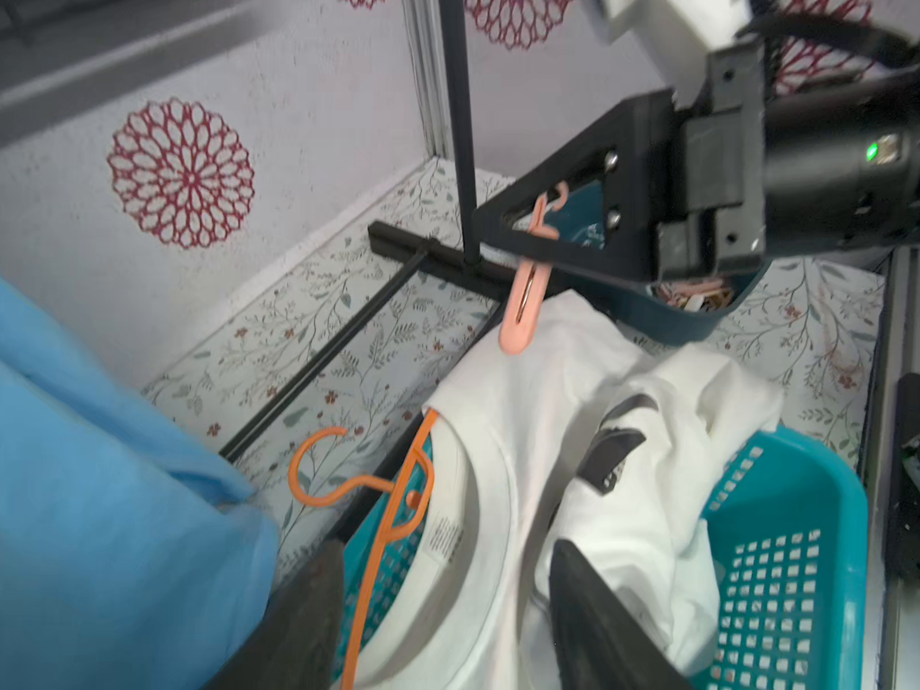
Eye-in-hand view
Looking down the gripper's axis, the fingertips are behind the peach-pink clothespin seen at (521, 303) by 0.116 m.
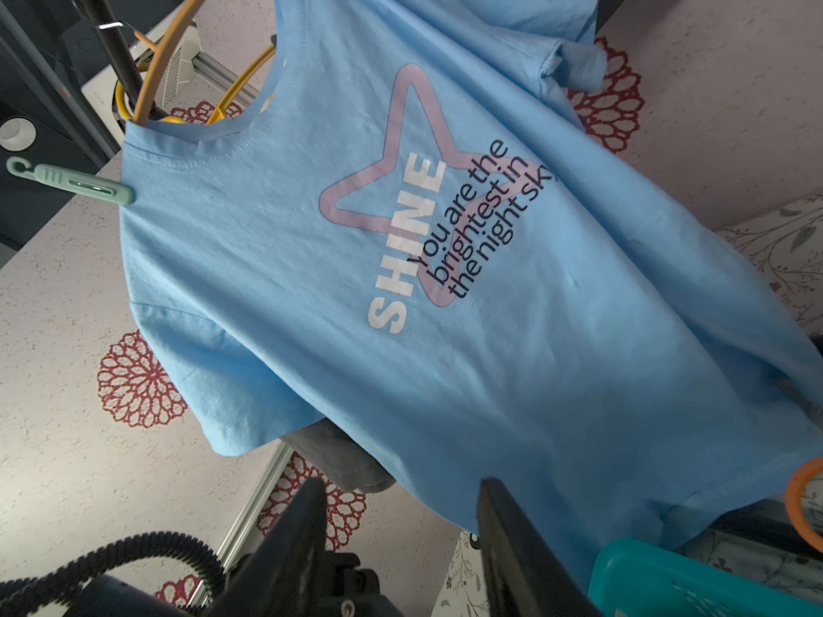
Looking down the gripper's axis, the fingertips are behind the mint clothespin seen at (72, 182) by 0.199 m.
